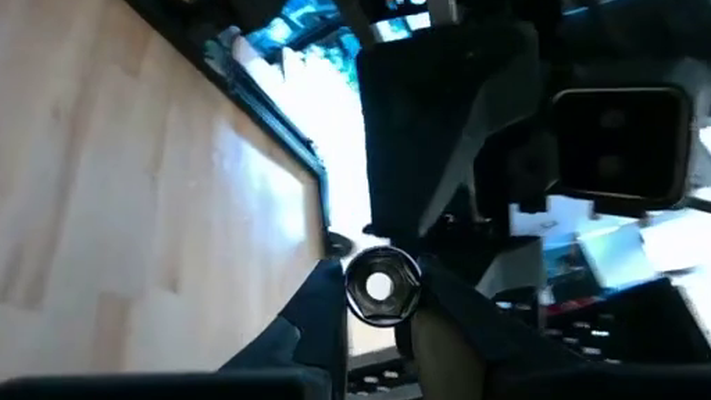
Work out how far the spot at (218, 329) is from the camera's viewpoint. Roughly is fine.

The camera is 47 cm from the spot at (218, 329).

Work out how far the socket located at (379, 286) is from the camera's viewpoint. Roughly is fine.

The camera is 10 cm from the socket located at (379, 286).

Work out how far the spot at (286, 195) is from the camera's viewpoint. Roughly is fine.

The camera is 74 cm from the spot at (286, 195).

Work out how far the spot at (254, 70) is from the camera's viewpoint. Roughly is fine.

The camera is 77 cm from the spot at (254, 70).

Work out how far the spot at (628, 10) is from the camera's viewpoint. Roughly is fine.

The camera is 21 cm from the spot at (628, 10).

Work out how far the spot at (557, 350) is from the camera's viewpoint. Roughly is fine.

The camera is 6 cm from the spot at (557, 350).

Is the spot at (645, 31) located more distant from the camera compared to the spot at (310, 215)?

No

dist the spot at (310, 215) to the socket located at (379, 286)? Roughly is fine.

It's about 71 cm.

